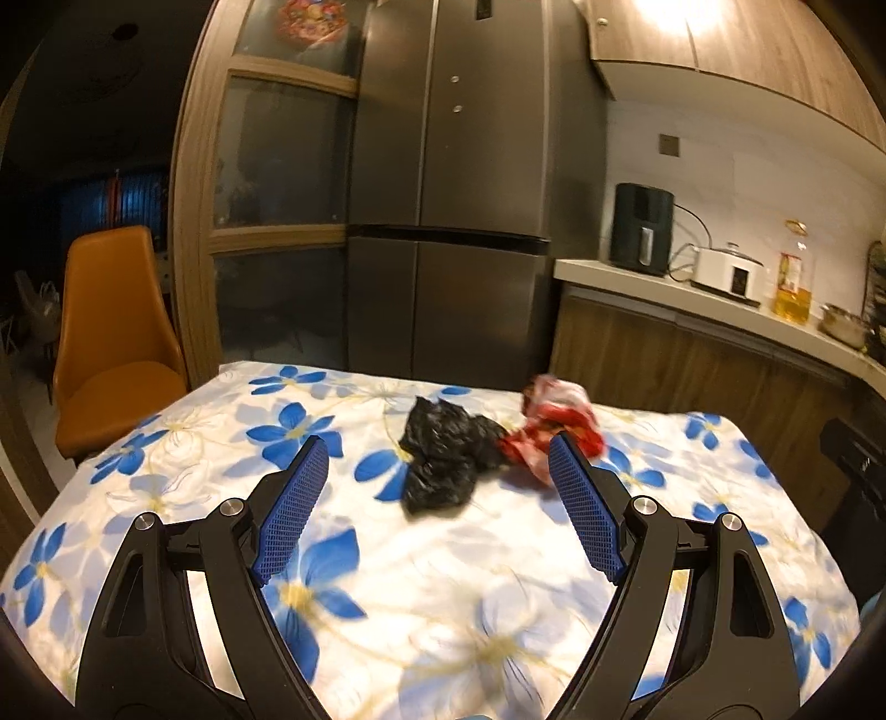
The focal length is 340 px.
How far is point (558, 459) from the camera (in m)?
0.106
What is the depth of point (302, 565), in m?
0.168
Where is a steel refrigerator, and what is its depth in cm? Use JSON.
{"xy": [478, 168], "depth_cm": 74.8}
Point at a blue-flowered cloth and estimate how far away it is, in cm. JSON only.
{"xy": [475, 611], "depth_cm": 15.4}
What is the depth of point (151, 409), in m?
0.595
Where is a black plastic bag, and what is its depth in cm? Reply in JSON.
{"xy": [450, 446], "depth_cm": 24.3}
